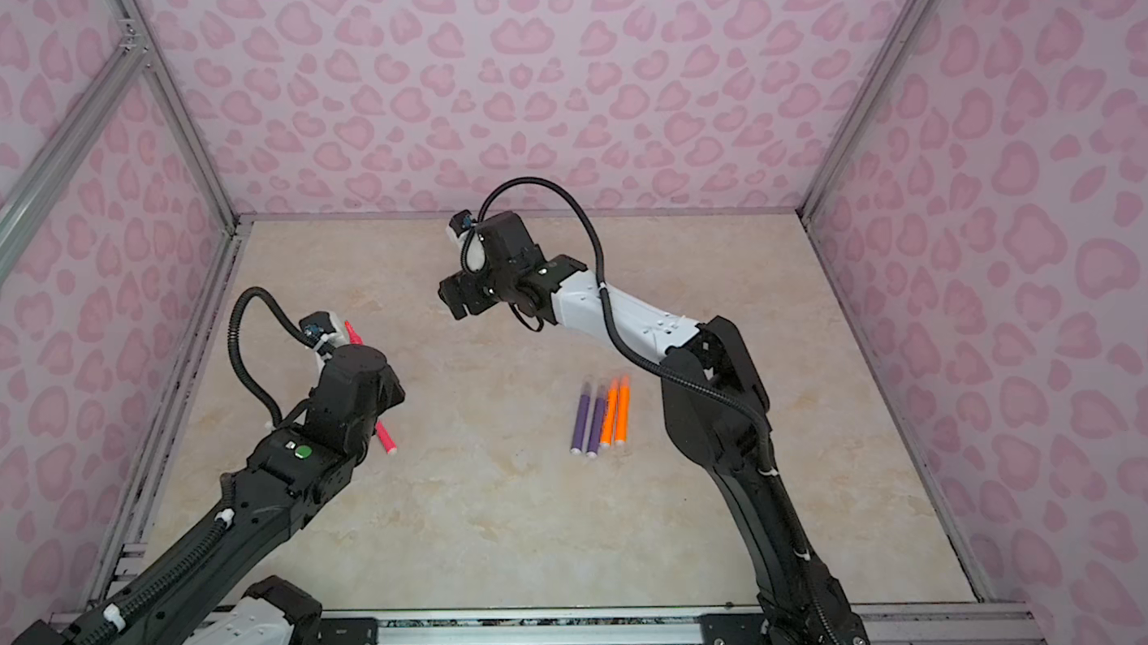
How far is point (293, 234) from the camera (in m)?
1.21
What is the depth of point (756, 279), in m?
1.13
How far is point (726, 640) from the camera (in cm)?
75.3
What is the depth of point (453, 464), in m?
0.91
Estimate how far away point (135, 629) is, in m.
0.43
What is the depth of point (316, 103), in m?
1.07
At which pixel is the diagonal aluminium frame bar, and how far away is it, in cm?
(118, 75), 87.1 cm
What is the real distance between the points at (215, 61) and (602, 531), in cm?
94.7
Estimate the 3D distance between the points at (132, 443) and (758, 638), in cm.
94.4
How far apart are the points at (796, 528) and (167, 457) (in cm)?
87.1
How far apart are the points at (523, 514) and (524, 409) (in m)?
0.16
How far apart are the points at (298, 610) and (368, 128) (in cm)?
77.1
